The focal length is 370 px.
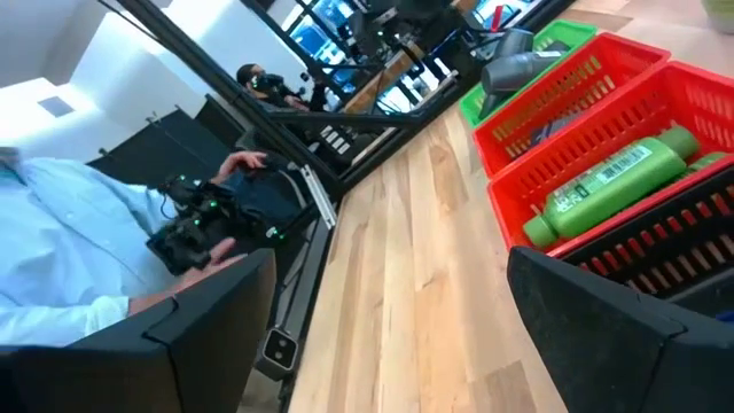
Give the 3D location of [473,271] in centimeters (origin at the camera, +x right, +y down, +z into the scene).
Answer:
(10.1, 6.2, 35.0)

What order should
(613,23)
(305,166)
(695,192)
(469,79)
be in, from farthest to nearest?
(305,166) > (469,79) > (613,23) > (695,192)

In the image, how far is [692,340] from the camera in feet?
0.197

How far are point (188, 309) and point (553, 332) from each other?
85 millimetres

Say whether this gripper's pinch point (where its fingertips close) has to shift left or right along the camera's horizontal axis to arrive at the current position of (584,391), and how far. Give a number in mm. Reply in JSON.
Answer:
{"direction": "right", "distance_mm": 39}

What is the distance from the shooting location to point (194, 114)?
3.475 m

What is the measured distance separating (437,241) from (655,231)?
0.243 metres

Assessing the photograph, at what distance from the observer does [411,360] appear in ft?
1.082

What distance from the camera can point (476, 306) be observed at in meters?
0.317

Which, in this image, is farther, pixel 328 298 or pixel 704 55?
pixel 328 298

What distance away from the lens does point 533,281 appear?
0.104m

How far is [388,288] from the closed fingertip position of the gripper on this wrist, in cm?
33.8

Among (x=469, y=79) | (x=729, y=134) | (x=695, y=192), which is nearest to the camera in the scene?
(x=695, y=192)

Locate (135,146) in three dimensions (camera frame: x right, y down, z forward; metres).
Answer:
(-1.784, -0.460, 2.891)

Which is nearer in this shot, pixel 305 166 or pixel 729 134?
pixel 729 134

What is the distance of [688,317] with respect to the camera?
0.224 ft

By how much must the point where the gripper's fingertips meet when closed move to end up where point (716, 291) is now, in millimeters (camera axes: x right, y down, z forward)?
(174, 27, 85)

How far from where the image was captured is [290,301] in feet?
2.055

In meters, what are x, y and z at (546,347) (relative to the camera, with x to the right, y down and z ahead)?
(0.048, 0.038, 0.099)

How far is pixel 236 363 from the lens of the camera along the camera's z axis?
0.082 metres

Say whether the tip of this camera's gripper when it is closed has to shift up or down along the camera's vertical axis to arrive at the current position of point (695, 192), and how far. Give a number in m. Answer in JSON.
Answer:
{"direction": "up", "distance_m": 0.025}

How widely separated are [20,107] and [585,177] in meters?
4.426

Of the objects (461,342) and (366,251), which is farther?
(366,251)

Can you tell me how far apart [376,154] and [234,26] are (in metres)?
3.140

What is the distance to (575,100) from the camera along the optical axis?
0.379 meters

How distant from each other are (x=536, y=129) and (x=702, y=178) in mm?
226

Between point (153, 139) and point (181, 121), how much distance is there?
0.407 m
